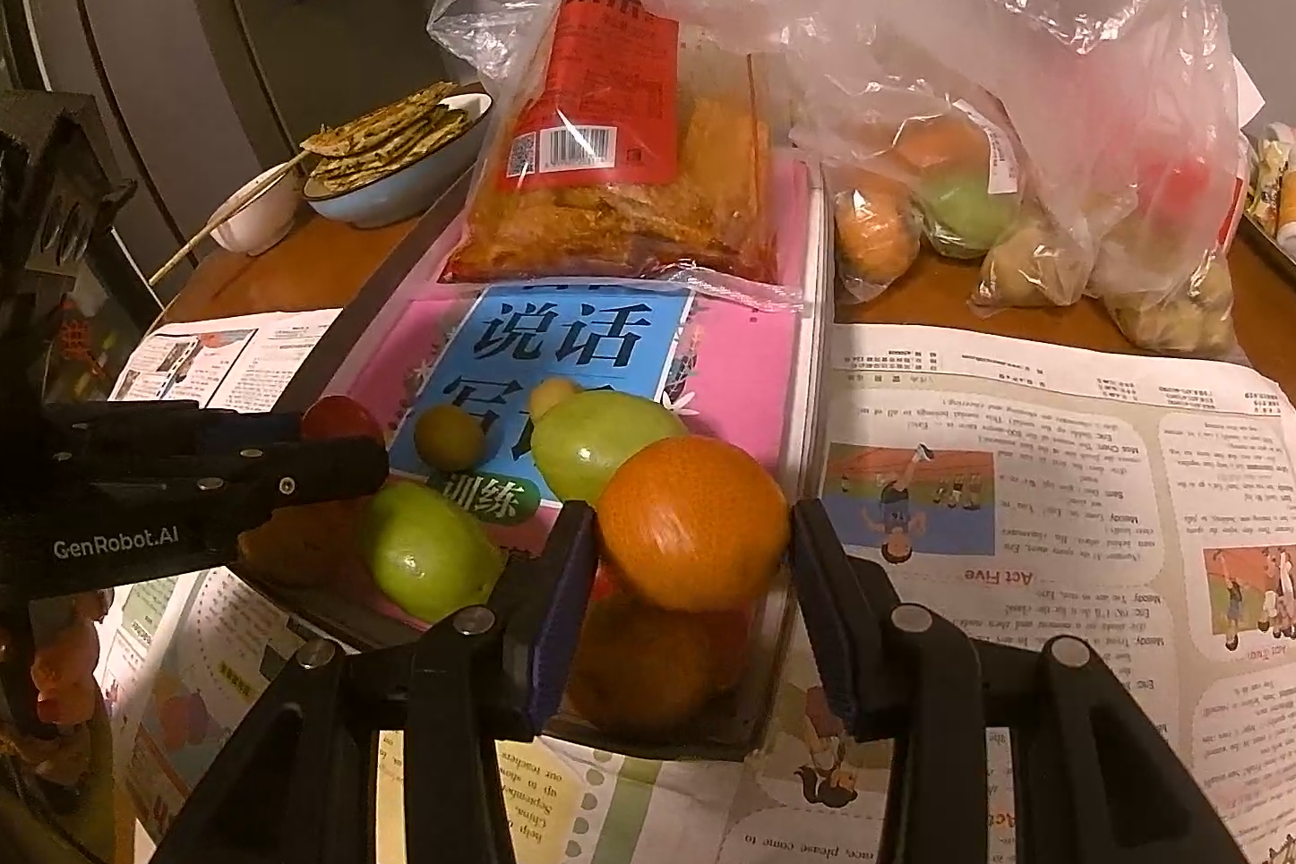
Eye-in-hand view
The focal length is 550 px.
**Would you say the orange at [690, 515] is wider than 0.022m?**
Yep.

